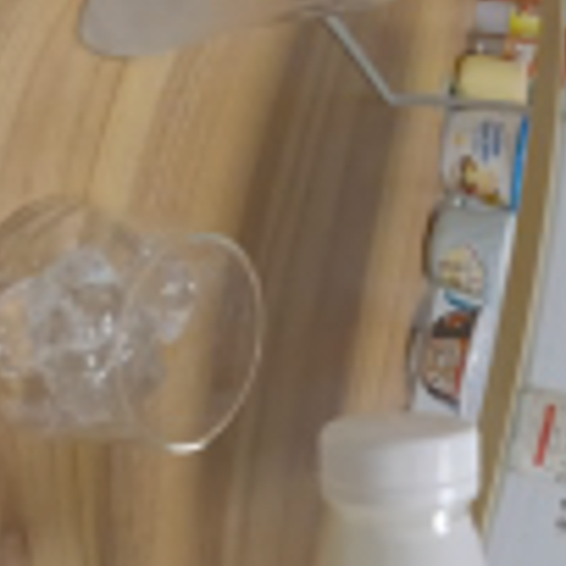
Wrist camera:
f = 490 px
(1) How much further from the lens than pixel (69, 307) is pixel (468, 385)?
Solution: 0.440m
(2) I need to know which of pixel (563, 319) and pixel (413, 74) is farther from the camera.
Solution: Pixel (563, 319)
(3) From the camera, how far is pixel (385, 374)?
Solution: 0.526m
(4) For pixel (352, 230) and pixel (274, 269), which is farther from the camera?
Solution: Pixel (352, 230)
